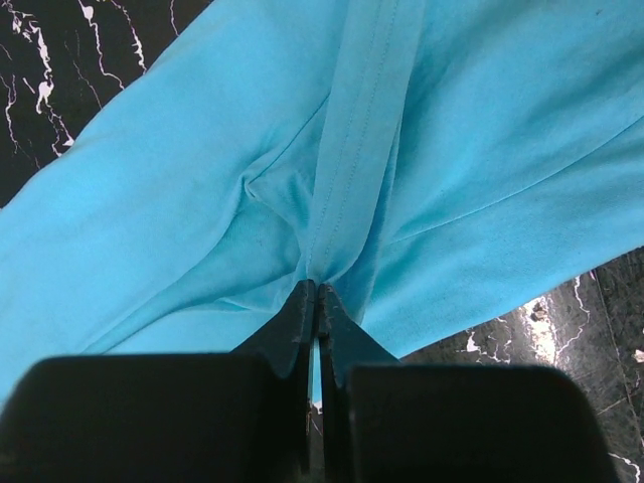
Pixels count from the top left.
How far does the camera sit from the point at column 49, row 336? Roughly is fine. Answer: 28 cm
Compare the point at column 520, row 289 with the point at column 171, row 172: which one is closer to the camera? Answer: The point at column 520, row 289
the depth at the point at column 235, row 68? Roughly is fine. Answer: 19 cm
